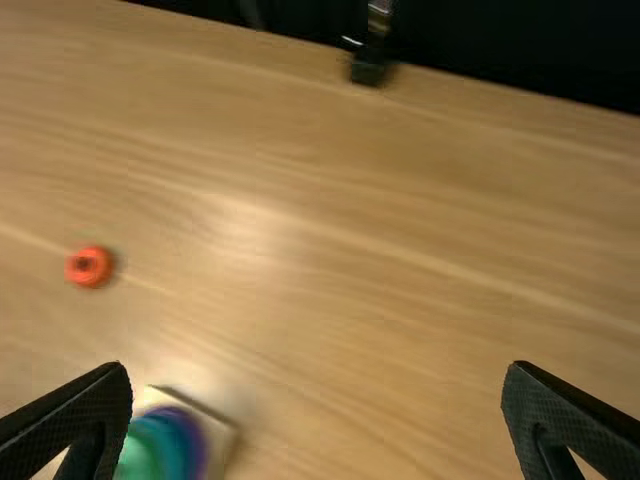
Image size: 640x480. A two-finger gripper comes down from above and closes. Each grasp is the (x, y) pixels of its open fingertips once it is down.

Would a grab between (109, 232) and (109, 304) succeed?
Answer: Yes

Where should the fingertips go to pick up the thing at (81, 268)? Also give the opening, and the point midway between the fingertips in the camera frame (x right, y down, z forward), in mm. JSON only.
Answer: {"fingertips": [[80, 296], [114, 243]], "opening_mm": 61, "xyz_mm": [-220, 28, 393]}

